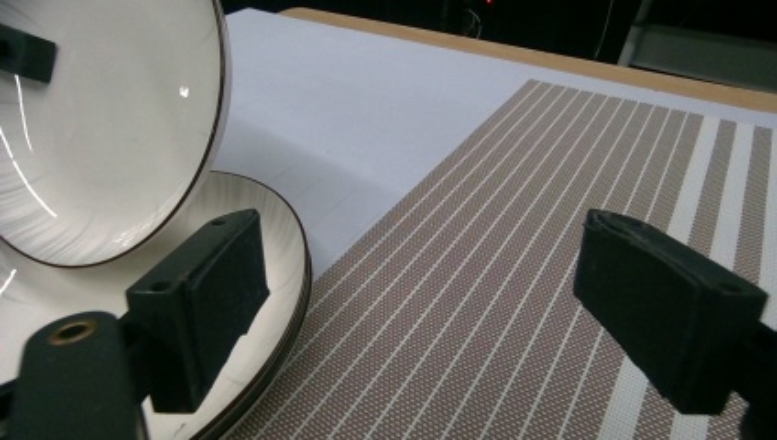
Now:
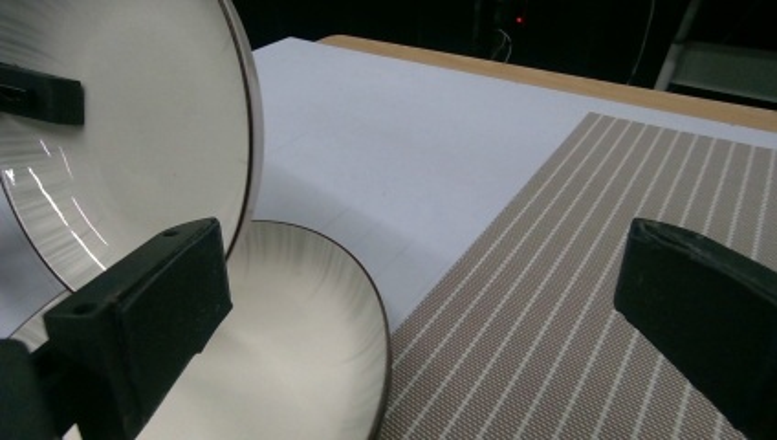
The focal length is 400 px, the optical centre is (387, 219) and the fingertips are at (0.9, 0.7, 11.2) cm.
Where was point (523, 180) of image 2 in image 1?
[460, 139]
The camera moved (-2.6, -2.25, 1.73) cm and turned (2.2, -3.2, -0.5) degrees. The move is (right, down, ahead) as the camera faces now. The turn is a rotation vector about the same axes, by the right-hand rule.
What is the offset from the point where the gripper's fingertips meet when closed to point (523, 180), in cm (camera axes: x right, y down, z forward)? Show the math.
In image 1: (460, 139)
Lens distortion: small
Without the rotation = (460, 139) rotated by (-2.2, 3.2, 0.5) degrees = (483, 155)
Parallax in x = 483 - 523 = -40 px
Pixels from centre = 483 - 387 = 96 px
Depth = (focal length * move right - pixels from centre * move ahead) / parallax = (400 * (-2.6) - 96 * 1.73) / (-40) = (-1040 - 166.08) / (-40) = -1206.08 / (-40) = 30.2 cm
Right of the camera = (x - centre x) * depth / focal length = (523 - 387) * 30.2 / 400 = 10.3 cm
Down from the camera = (y - centre y) * depth / focal length = (180 - 219) * 30.2 / 400 = -2.9 cm
Offset = (right, down, depth) - fingertips = (10.3, -2.9, 30.2) - (0.9, 0.7, 11.2) = (9.4, -3.6, 19.0) cm
If I closed now, would that point be between the fingertips? no
